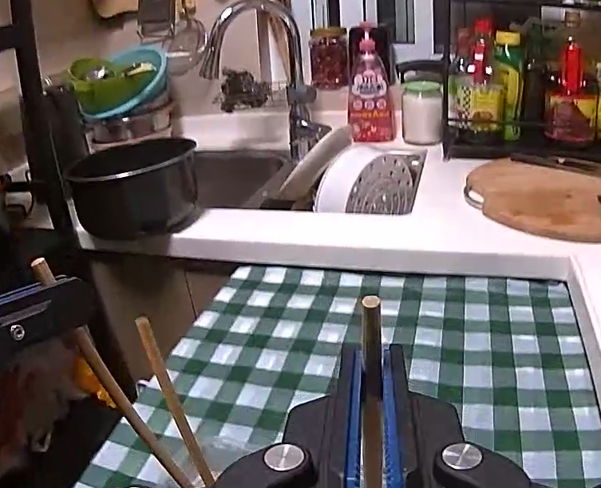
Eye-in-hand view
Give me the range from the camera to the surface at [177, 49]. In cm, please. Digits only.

123.1

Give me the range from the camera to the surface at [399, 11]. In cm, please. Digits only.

112.4

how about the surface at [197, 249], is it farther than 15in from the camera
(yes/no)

yes

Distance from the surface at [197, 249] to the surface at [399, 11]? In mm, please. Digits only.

807

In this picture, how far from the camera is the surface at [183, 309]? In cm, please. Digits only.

83.9

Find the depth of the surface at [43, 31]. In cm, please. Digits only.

108.3

